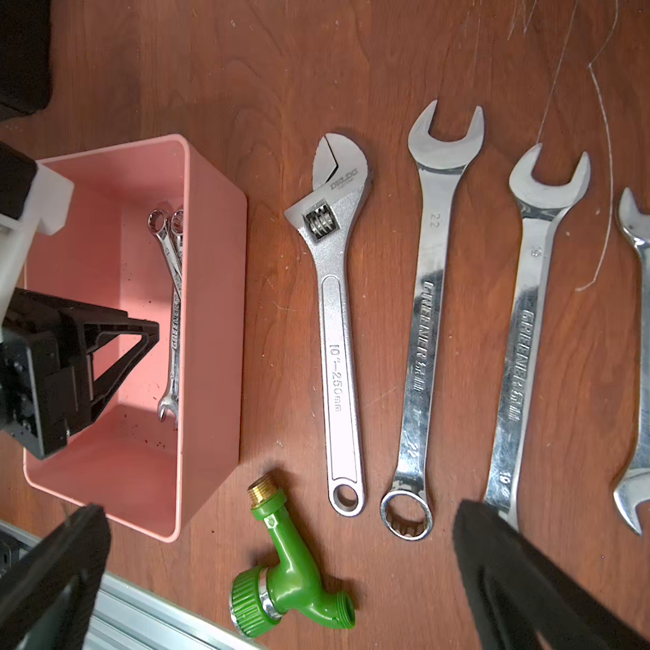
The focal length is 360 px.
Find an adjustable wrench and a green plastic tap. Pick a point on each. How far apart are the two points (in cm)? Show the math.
Adjustable wrench: pixel (320, 215), depth ~ 24.9 cm
Green plastic tap: pixel (285, 587), depth ~ 25.6 cm
Difference in the image plane ~ 24.3 cm
Depth difference = 25.6 - 24.9 = 0.7 cm
Distance = sqrt(difference in the image plane**2 + depth difference**2) = sqrt(24.3**2 + 0.7**2) = 24.3 cm
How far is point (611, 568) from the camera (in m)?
0.198
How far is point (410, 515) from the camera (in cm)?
24.1
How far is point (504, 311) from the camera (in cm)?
21.5
